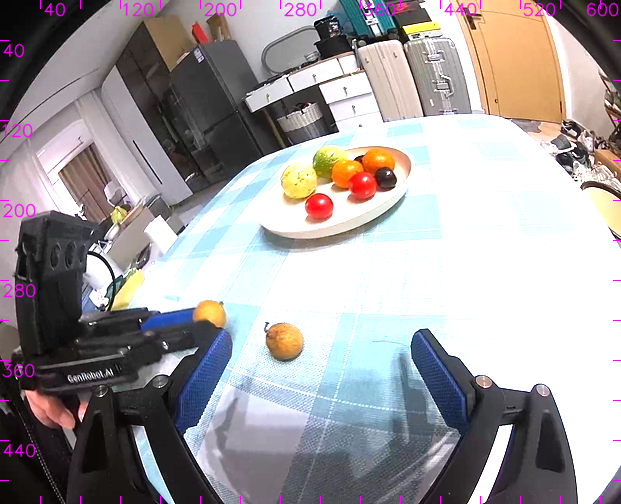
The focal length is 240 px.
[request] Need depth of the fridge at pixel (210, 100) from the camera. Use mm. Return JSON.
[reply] {"result_mm": 1642}
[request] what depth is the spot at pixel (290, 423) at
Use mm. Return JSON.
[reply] {"result_mm": 129}
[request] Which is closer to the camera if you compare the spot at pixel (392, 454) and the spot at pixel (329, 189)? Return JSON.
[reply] {"result": "spot at pixel (392, 454)"}
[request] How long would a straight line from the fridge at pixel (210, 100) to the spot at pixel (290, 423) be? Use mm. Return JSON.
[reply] {"result_mm": 2481}
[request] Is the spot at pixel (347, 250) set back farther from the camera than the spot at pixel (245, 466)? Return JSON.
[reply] {"result": true}
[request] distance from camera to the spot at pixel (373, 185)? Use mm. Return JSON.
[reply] {"result_mm": 247}
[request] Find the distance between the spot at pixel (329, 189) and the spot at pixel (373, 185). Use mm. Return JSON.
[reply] {"result_mm": 77}
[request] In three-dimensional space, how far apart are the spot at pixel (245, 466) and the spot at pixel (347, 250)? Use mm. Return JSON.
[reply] {"result_mm": 198}
